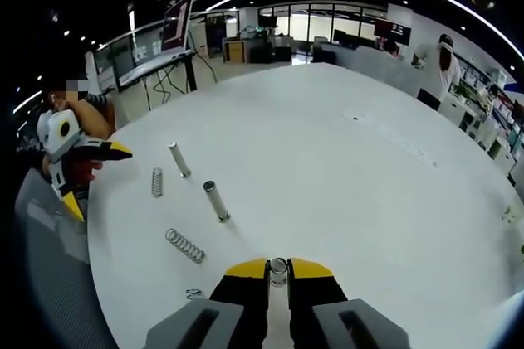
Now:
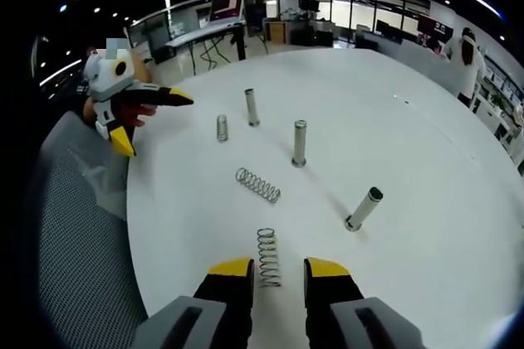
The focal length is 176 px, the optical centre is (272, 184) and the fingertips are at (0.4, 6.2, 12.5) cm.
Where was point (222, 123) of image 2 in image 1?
[157, 177]
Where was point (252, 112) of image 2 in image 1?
[180, 164]
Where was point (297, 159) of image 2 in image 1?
[220, 215]
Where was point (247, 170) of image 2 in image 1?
[176, 230]
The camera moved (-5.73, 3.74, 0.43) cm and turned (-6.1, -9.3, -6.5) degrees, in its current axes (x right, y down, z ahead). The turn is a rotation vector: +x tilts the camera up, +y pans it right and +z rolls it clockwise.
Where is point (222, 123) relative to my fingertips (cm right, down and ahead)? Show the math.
Same point in image 1: (157, 177)
Lens distortion: too large to triangulate
Depth by eye ≈ 25.2 cm
Right of the camera ≈ -7.8 cm
Down from the camera ≈ -9.2 cm
Offset = (right, down, depth) - fingertips = (-7.8, -9.2, 25.2) - (0.4, 6.2, 12.5) = (-8.2, -15.4, 12.7) cm
Is that point where the fingertips would close? no
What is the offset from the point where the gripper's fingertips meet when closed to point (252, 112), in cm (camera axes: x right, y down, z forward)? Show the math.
Same point in image 1: (180, 164)
Lens distortion: too large to triangulate
Depth by eye ≈ 23.5 cm
Right of the camera ≈ -2.9 cm
Down from the camera ≈ -10.2 cm
Offset = (right, down, depth) - fingertips = (-2.9, -10.2, 23.5) - (0.4, 6.2, 12.5) = (-3.3, -16.4, 11.0) cm
Is that point where the fingertips would close? no
